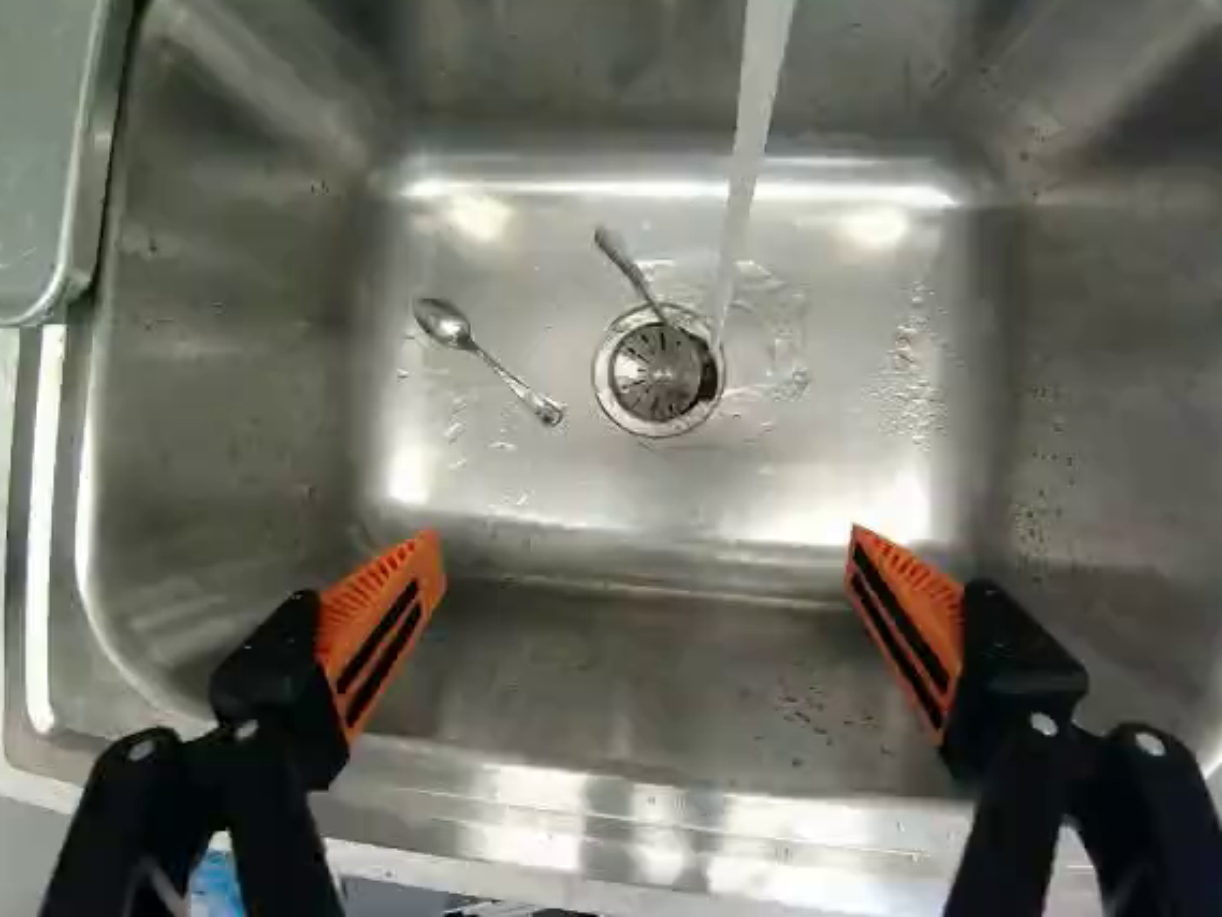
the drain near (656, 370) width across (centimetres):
11
